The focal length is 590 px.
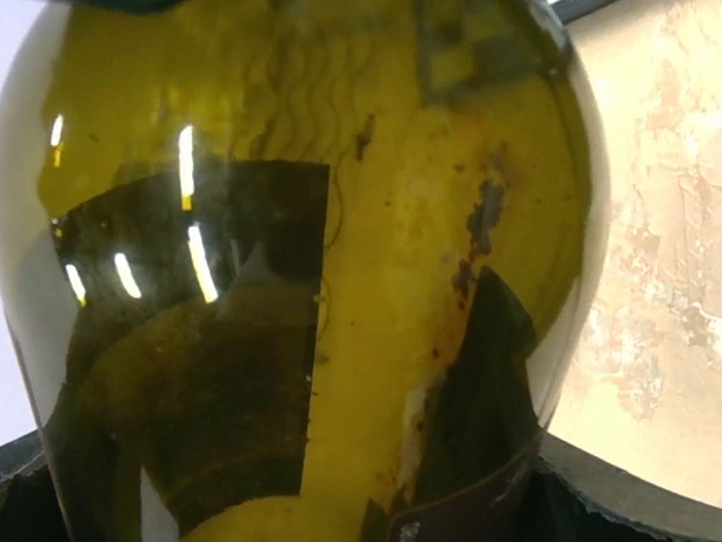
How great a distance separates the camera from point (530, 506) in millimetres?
91

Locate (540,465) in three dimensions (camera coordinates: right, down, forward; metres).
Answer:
(0.028, 0.031, 0.093)

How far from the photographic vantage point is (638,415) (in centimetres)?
34.2

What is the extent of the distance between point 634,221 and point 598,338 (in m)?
0.071

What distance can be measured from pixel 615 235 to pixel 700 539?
1.094 ft

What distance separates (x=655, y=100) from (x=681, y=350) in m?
0.142

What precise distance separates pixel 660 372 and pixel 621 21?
208mm

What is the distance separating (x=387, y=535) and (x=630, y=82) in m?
0.369

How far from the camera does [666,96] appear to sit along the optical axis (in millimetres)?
345

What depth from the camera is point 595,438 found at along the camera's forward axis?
359mm

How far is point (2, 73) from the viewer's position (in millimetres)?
637

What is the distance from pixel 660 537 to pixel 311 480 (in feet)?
0.113

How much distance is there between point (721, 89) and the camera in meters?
0.325

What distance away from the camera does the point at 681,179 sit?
335 millimetres

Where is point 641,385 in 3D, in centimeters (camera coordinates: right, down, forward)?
(15.9, 6.5, 34.3)

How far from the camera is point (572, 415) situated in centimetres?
37.1

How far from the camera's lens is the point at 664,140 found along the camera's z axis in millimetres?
344

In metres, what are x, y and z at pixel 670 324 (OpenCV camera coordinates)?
(0.170, 0.030, 0.334)
